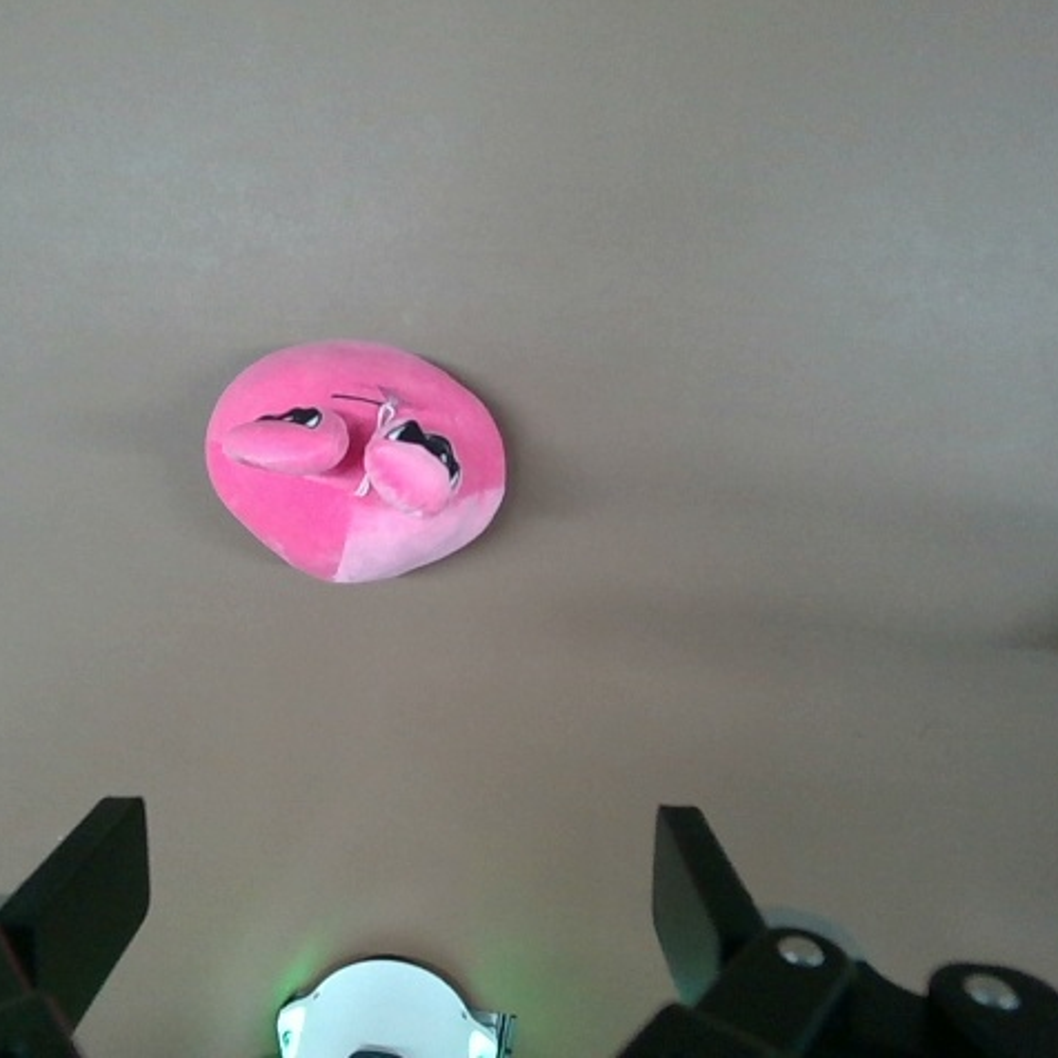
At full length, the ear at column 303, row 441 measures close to 62 millimetres.
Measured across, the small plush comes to 163 millimetres.
